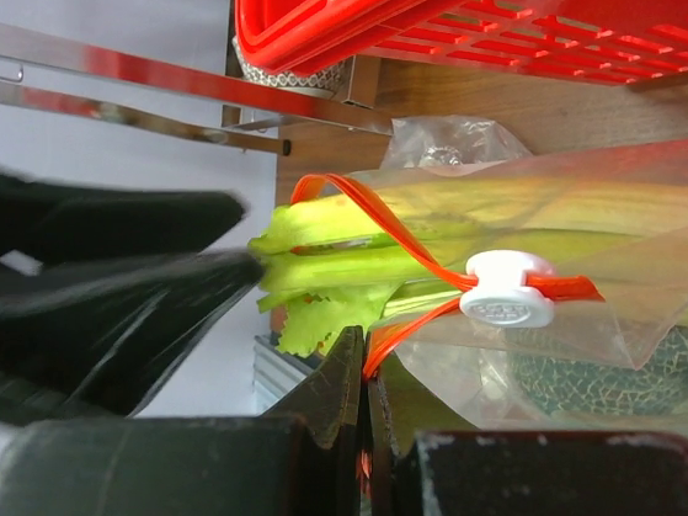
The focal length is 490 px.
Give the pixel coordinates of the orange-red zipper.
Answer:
(400, 238)

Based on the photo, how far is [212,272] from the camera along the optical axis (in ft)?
0.590

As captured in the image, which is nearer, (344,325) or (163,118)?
(344,325)

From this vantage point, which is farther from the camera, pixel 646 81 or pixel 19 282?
pixel 646 81

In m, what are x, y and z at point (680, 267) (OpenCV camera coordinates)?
(0.110, 0.003, 0.151)

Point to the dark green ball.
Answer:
[630, 377]

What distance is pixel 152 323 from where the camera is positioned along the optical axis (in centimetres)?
17.9

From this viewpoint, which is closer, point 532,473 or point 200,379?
point 532,473

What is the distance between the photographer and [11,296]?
0.145m

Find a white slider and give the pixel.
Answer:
(507, 291)

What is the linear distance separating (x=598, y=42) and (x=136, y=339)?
0.741 ft

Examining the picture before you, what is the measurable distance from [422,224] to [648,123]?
208 millimetres

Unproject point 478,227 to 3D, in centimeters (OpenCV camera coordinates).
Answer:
(4.8, -1.1, 17.3)

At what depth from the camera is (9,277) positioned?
0.485 ft

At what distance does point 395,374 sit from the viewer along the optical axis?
10.2cm

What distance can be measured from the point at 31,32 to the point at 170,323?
0.253 metres

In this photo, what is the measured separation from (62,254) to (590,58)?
253 millimetres

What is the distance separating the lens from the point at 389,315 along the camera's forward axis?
185 mm

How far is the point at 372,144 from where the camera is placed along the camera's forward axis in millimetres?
531

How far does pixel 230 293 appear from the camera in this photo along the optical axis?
0.620 ft
